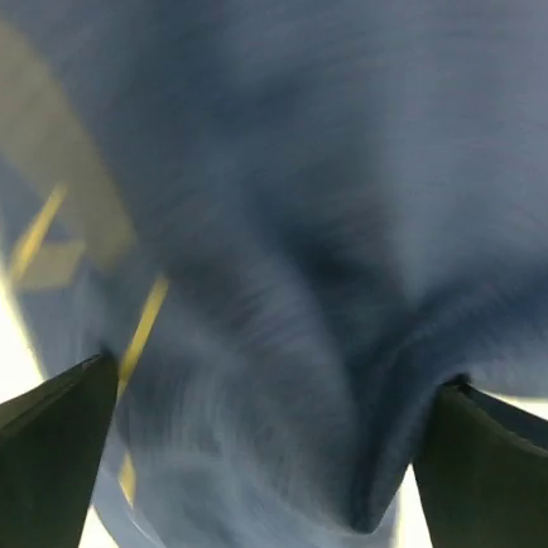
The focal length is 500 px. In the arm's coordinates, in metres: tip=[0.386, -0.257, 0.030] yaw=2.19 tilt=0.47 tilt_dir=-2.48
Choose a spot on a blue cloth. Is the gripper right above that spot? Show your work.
Blue cloth: at (385, 196)
Where the gripper would land: (253, 367)
Gap right in the image ~ 0.033 m
Gap up in the image ~ 0.053 m
Image right, in the arm's axes = (cos(yaw), sin(yaw)) = (cos(2.19), sin(2.19)) = (-0.580, 0.814)
Image up, in the arm's axes = (-sin(yaw), cos(yaw)) = (-0.814, -0.580)
Move = gap right * image right + gap up * image up = 0.033 * (-0.580, 0.814) + 0.053 * (-0.814, -0.580) = (-0.062, -0.004) m
Goal = tip + move = (0.386, -0.257) + (-0.062, -0.004) = (0.324, -0.261) m
Distance to move = sqrt((-0.062)**2 + (-0.004)**2) = 0.062 m
Lined up (within 0.02 m)? 0.062 >= 0.02, so no
